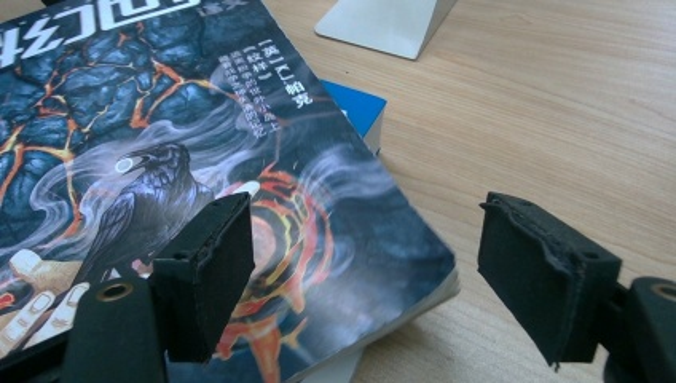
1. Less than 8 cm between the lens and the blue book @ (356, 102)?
Nope
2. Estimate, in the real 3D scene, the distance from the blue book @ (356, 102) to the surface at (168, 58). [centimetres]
9.8 cm
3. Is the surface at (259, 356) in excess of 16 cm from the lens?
Nope
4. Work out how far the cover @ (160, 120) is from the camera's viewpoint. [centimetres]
14.7 cm
